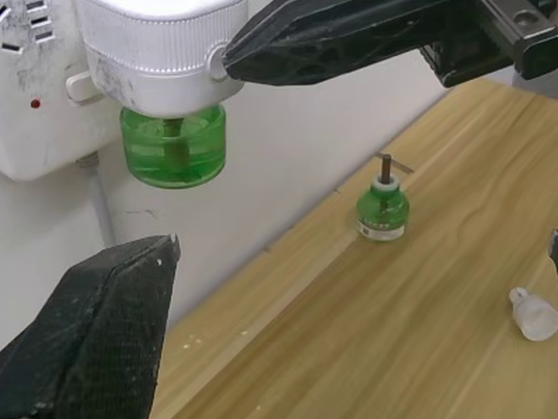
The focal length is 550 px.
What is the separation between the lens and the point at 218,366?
1.257 feet

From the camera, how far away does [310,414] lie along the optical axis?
1.154 ft

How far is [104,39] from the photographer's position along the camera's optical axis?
0.636ft

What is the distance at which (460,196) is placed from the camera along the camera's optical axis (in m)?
0.499

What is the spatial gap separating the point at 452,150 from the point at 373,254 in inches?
6.73

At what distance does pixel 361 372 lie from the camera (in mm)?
371

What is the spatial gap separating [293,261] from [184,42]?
0.942 ft

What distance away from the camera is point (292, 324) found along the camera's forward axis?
1.328ft

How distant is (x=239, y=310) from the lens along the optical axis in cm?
41.9

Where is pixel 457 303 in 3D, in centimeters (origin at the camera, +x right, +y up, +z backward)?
(13.3, -7.0, -40.7)

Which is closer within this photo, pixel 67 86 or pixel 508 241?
pixel 67 86

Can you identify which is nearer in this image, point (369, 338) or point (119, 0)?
point (119, 0)

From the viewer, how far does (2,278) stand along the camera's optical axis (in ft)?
0.923

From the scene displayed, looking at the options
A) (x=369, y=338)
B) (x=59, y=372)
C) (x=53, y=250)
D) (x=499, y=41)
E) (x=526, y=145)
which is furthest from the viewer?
(x=526, y=145)

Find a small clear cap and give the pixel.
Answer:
(533, 311)

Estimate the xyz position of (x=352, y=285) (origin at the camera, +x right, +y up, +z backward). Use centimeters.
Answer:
(5.6, -5.9, -42.9)

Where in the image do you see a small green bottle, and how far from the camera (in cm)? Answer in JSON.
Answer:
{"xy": [380, 208], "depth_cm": 44.5}

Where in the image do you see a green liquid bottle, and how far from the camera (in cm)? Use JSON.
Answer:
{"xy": [171, 145], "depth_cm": 21.7}

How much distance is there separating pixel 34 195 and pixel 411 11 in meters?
0.199
